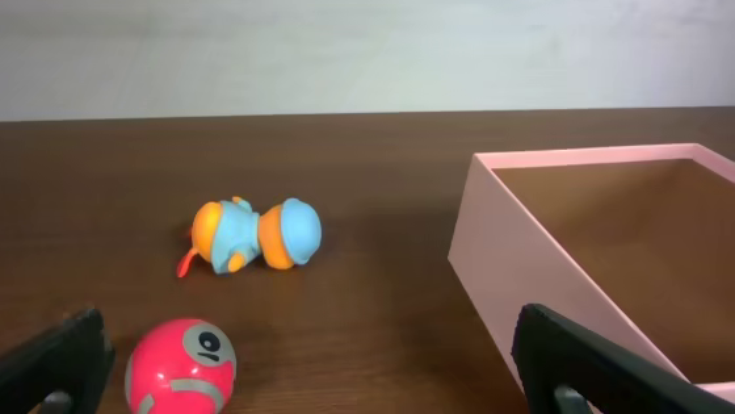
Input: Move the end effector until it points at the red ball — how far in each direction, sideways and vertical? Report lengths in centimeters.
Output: The end effector points straight at the red ball after shifting 7cm to the left and 11cm down.
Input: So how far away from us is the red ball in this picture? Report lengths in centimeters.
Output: Relative to the camera, the red ball sits at a depth of 21cm.
